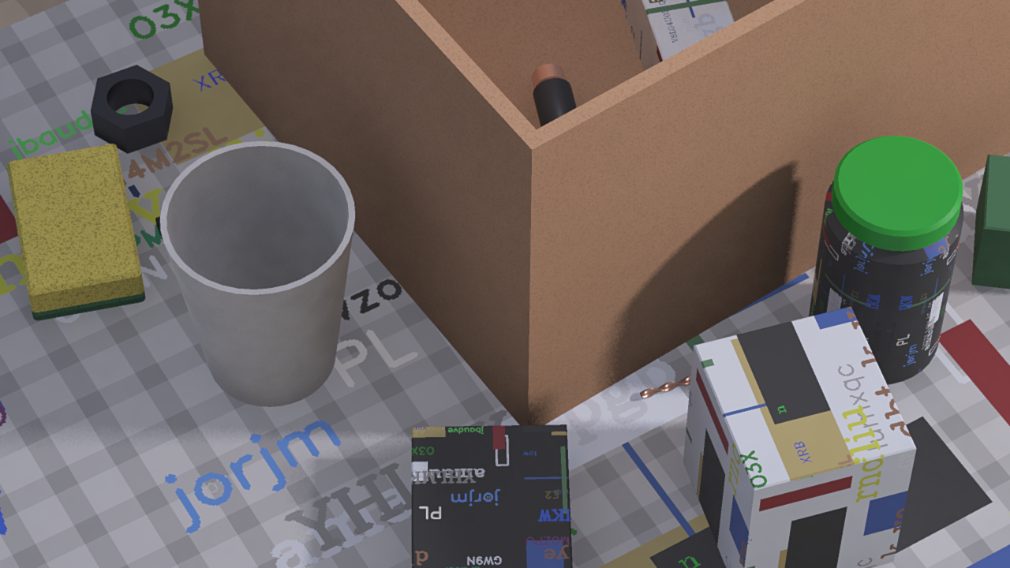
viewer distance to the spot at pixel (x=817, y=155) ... 1.45 m.
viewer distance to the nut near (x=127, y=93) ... 1.59 m.
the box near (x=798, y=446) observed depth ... 1.35 m.
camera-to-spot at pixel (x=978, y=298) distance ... 1.52 m.
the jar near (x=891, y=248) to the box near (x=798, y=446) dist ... 0.11 m.
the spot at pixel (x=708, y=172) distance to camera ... 1.40 m.
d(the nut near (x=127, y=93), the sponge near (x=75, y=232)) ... 0.11 m.
